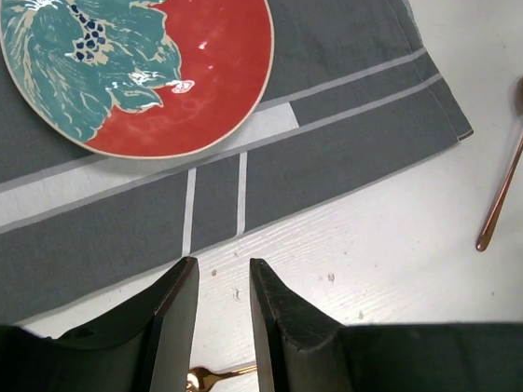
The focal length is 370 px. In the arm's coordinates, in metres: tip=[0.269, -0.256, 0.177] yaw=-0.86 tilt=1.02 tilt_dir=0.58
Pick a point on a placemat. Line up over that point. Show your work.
Placemat: at (45, 222)
Spot straight below the gripper: (191, 266)
Error right in the image ≈ -0.115 m
Error up in the image ≈ 0.036 m
Image right, in the arm's axes = (cos(yaw), sin(yaw)) = (cos(-0.86), sin(-0.86)) = (0.652, -0.758)
Image up, in the arm's axes = (-sin(yaw), cos(yaw)) = (0.758, 0.652)
Move = error right · image right + error up · image up = -0.115 · (0.652, -0.758) + 0.036 · (0.758, 0.652) = (-0.048, 0.111) m
Goal = tip + move = (0.269, -0.256) + (-0.048, 0.111) = (0.221, -0.145) m
Distance to move = √((-0.048)² + 0.111²) = 0.121 m
Lined up already (within 0.02 m)? 0.121 ≥ 0.02, so no
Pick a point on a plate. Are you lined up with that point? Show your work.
Plate: at (151, 75)
Spot straight below the gripper: (191, 266)
Error right in the image ≈ -0.035 m
Error up in the image ≈ 0.160 m
Image right, in the arm's axes = (cos(yaw), sin(yaw)) = (cos(-0.86), sin(-0.86)) = (0.652, -0.758)
Image up, in the arm's axes = (-sin(yaw), cos(yaw)) = (0.758, 0.652)
Move = error right · image right + error up · image up = -0.035 · (0.652, -0.758) + 0.160 · (0.758, 0.652) = (0.098, 0.131) m
Goal = tip + move = (0.269, -0.256) + (0.098, 0.131) = (0.367, -0.125) m
Distance to move = √(0.098² + 0.131²) = 0.164 m
Lined up (within 0.02 m)? 0.164 ≥ 0.02, so no
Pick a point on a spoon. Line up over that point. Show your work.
Spoon: at (488, 228)
Spot straight below the gripper: (191, 266)
Error right in the image ≈ 0.304 m
Error up in the image ≈ 0.036 m
Image right, in the arm's axes = (cos(yaw), sin(yaw)) = (cos(-0.86), sin(-0.86)) = (0.652, -0.758)
Image up, in the arm's axes = (-sin(yaw), cos(yaw)) = (0.758, 0.652)
Move = error right · image right + error up · image up = 0.304 · (0.652, -0.758) + 0.036 · (0.758, 0.652) = (0.225, -0.207) m
Goal = tip + move = (0.269, -0.256) + (0.225, -0.207) = (0.494, -0.463) m
Distance to move = √(0.225² + (-0.207)²) = 0.306 m
Lined up already (within 0.02 m)? 0.306 ≥ 0.02, so no
